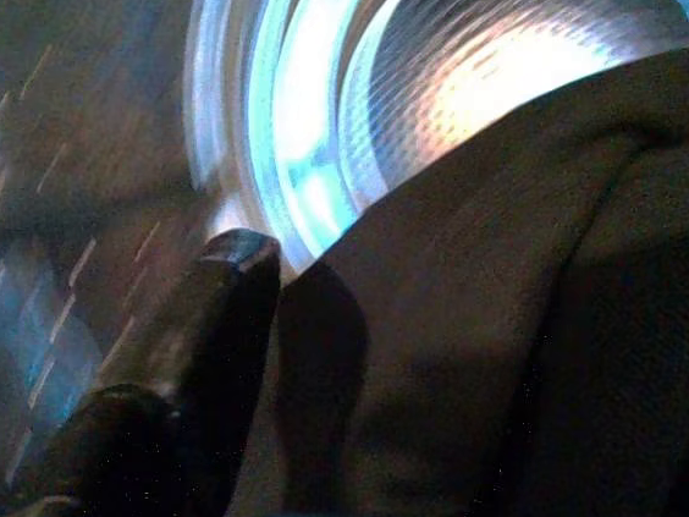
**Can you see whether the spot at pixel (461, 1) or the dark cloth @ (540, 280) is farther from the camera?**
the spot at pixel (461, 1)

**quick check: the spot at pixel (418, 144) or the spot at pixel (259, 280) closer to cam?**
the spot at pixel (259, 280)

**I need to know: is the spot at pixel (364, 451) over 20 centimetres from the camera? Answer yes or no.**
no

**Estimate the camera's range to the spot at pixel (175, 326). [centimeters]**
about 6.2 centimetres

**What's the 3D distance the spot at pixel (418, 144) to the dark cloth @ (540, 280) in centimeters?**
about 43.0 centimetres

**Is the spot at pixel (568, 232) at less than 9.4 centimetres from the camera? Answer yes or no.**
yes

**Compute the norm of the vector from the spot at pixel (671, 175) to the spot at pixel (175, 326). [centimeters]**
about 7.1 centimetres

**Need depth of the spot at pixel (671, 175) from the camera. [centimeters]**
about 6.9 centimetres

